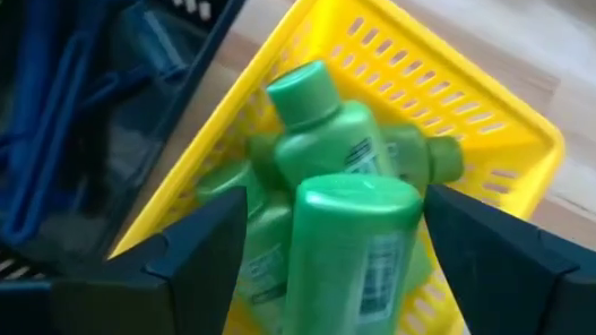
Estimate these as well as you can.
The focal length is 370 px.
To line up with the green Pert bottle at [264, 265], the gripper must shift left.
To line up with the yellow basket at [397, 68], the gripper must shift right.
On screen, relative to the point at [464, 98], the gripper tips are lower.
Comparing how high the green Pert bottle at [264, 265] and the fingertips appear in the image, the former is lower.
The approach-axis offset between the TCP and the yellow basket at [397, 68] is 45 millimetres.
